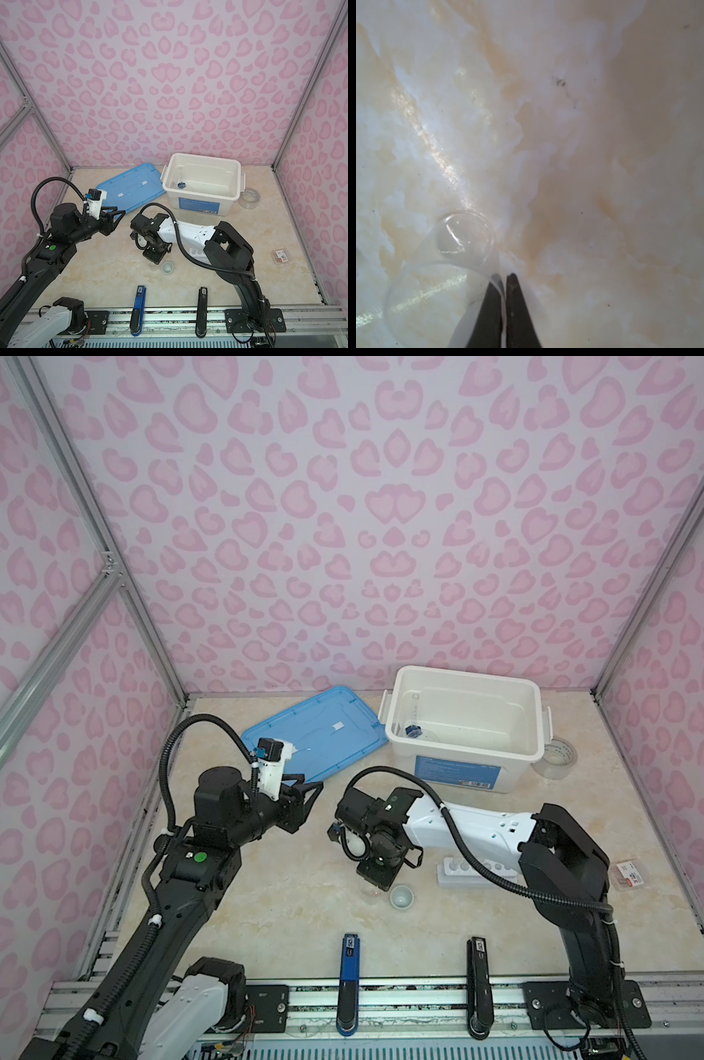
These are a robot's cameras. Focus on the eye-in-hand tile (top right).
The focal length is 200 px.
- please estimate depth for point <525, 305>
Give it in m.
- 0.074 m, roughly.
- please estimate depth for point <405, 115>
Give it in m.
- 0.095 m, roughly.
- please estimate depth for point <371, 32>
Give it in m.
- 0.082 m, roughly.
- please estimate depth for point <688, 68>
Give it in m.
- 0.099 m, roughly.
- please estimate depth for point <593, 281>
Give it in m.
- 0.136 m, roughly.
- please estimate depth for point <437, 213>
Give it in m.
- 0.113 m, roughly.
